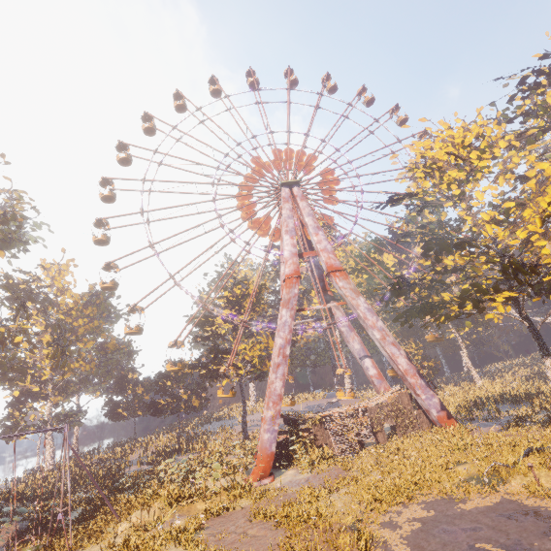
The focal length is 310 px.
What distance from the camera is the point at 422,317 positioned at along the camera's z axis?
19.7 metres

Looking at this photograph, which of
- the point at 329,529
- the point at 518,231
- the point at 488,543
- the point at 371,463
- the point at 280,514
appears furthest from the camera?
the point at 371,463

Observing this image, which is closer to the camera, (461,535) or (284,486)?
(461,535)

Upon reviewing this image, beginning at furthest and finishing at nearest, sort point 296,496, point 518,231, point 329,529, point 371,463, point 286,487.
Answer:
1. point 371,463
2. point 286,487
3. point 296,496
4. point 518,231
5. point 329,529

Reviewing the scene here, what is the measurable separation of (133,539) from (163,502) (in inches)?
205

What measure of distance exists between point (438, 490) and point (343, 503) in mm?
4663

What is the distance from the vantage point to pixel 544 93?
27.0 m

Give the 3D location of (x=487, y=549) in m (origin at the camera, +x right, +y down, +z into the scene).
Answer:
(6.74, 8.70, 9.80)

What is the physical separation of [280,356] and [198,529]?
42.5ft

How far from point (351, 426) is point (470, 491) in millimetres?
11288

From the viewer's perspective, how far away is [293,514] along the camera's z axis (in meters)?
13.4

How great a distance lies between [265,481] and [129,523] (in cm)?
845

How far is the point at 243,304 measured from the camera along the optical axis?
136 ft

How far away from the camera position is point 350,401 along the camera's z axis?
188 feet

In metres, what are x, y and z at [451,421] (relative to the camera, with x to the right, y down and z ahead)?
(13.61, 11.26, 23.83)

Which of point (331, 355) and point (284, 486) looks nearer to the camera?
point (284, 486)

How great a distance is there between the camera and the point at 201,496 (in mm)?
19080

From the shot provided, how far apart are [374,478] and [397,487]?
1924mm

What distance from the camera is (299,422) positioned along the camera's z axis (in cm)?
2577

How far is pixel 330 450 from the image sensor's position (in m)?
25.3

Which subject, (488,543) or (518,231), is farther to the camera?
(518,231)

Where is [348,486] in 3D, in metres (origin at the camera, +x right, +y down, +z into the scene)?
(4.29, 12.32, 18.13)

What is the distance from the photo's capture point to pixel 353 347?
110 ft
